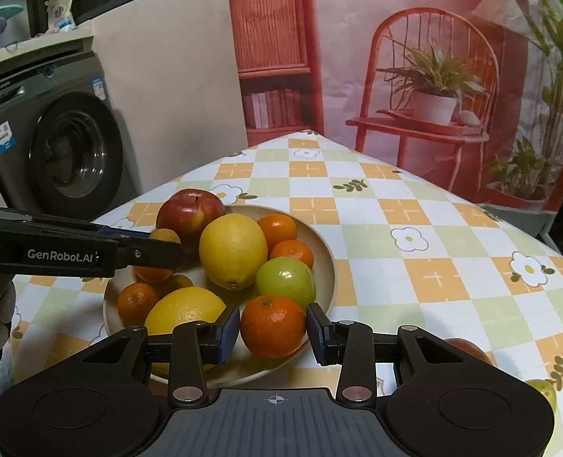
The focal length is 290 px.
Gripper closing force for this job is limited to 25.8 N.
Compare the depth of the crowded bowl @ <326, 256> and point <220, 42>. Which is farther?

Probably point <220, 42>.

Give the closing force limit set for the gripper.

25.8 N

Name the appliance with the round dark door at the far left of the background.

A washing machine

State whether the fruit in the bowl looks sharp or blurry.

Sharp

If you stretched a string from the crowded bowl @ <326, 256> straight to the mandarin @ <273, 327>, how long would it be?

That's roughly 11.1 cm.

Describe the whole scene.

A dark gripper reaches over a table with a checked, floral-patterned cloth, where a bowl is filled with red, yellow, orange and green fruit. More fruit sits at the lower right. Behind the table are a washing machine, red shelves, and a red chair holding a potted plant.

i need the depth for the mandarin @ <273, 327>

That's 13.3 cm.

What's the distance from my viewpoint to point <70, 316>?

21.7 cm from the camera.

